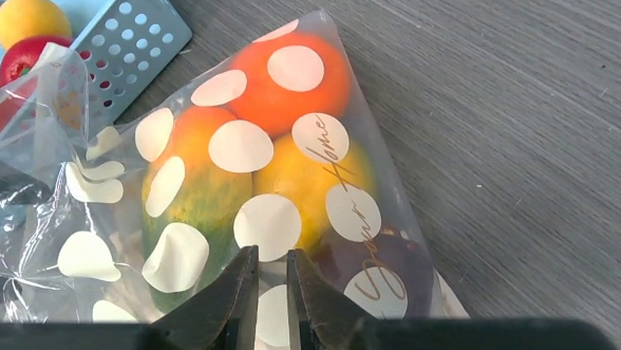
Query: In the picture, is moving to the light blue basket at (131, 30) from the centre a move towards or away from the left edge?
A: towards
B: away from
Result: A
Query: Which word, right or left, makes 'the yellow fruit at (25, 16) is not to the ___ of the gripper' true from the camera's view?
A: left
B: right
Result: B
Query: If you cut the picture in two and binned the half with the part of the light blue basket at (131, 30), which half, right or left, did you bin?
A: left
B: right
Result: A
